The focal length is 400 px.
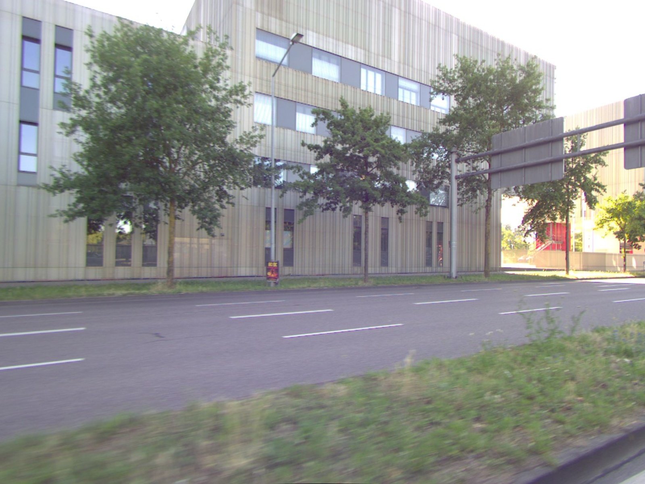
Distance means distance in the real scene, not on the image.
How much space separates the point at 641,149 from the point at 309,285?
1512cm

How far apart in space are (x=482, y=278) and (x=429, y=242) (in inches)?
382

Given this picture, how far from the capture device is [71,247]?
19954 mm

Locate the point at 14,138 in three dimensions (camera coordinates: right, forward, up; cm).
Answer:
(-1452, 1886, 467)

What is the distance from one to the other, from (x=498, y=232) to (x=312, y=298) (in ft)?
99.5

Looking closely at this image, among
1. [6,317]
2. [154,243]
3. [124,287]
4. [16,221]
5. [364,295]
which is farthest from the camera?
[154,243]

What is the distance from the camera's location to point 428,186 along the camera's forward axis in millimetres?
27789

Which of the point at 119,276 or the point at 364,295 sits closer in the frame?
the point at 364,295

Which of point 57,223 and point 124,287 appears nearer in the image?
point 124,287

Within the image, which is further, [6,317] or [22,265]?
[22,265]

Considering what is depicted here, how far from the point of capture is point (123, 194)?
14.7 metres

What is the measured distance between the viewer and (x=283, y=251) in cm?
2619

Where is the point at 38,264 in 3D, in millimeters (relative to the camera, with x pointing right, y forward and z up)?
(-13728, 19272, -1044)

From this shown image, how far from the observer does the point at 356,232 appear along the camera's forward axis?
97.1 feet

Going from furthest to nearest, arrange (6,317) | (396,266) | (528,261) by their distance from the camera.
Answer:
1. (528,261)
2. (396,266)
3. (6,317)

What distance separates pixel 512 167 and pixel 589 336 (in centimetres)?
1811

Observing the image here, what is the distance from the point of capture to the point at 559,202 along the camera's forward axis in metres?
32.8

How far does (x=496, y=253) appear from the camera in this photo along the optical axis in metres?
37.9

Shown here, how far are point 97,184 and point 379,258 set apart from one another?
2054cm

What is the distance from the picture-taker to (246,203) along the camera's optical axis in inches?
979

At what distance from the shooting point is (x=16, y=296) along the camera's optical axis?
40.2 feet

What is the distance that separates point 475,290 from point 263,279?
1015cm

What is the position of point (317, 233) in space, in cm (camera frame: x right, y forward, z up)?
(-36, 2751, 54)
